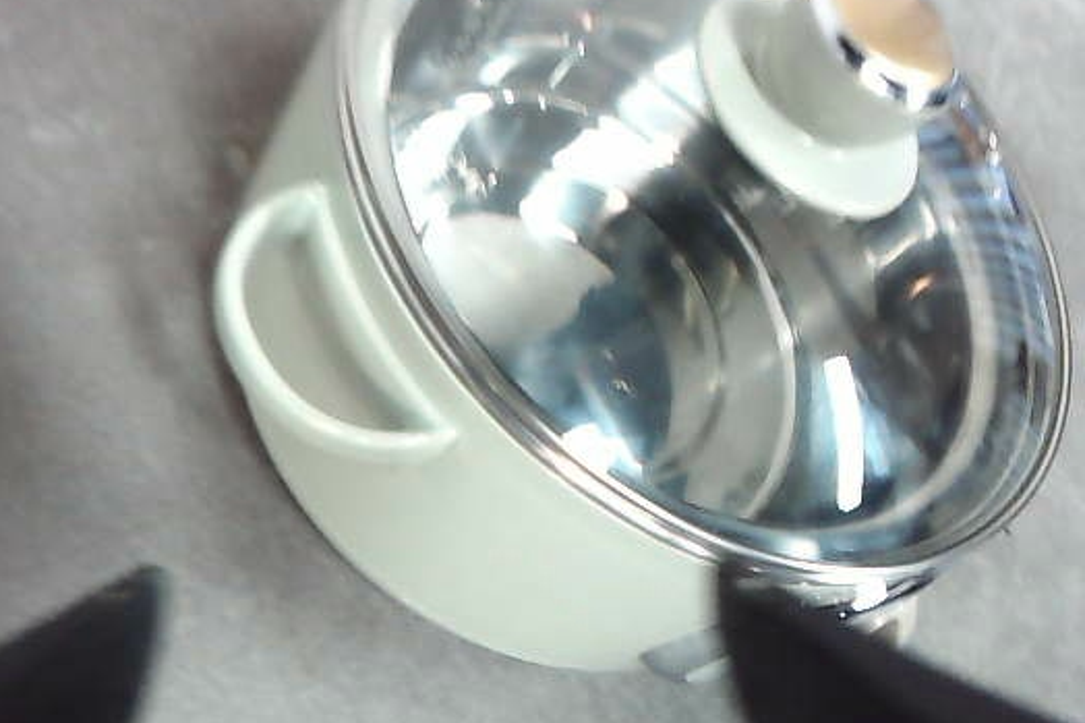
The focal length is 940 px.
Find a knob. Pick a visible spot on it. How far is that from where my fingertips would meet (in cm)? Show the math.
Where the fingertips would meet: pixel (437, 590), depth ~ 13.3 cm
Knob: pixel (827, 71), depth ~ 21.2 cm
Forward = object depth - fingertip depth = 21.2 - 13.3 = 7.9 cm
Right of the fingertips ~ 8.7 cm
Down from the fingertips ~ -10.1 cm
Distance = sqrt(forward**2 + right**2 + down**2) = sqrt(7.9**2 + 8.7**2 + (-10.1)**2) = 15.5 cm
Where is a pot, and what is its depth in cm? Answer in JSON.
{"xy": [444, 527], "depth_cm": 24.4}
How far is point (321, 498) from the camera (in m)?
0.28
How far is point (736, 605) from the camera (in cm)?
12.5
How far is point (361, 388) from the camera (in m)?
0.23
